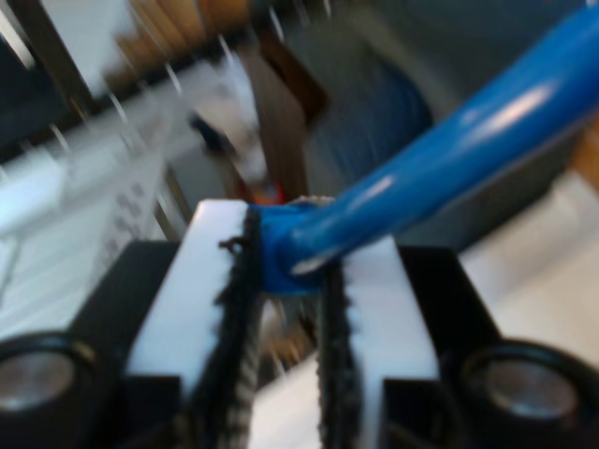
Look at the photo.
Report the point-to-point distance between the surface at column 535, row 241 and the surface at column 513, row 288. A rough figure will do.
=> 0.2 m.
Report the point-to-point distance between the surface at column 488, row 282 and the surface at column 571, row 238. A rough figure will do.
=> 0.3 m.
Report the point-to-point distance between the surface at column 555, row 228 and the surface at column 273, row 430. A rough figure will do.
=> 1.0 m.
